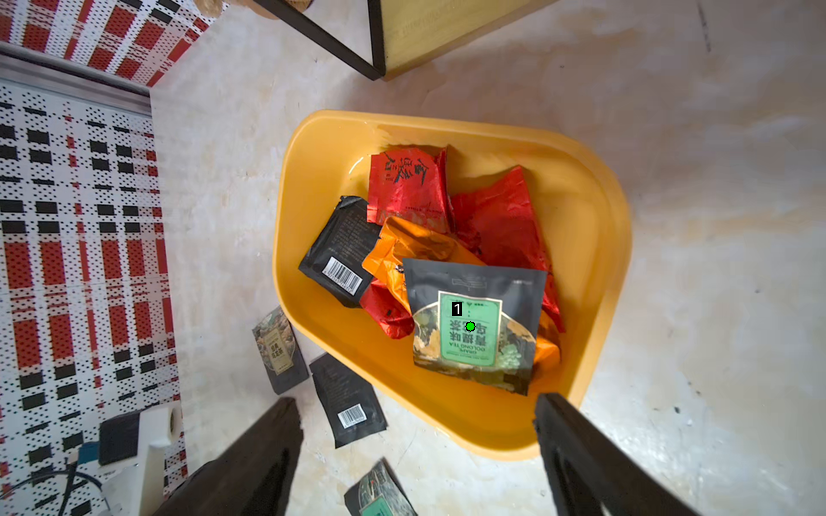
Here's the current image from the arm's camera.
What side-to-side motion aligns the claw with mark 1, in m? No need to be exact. 0.03 m to the right
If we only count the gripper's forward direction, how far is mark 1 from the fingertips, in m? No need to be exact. Around 0.08 m
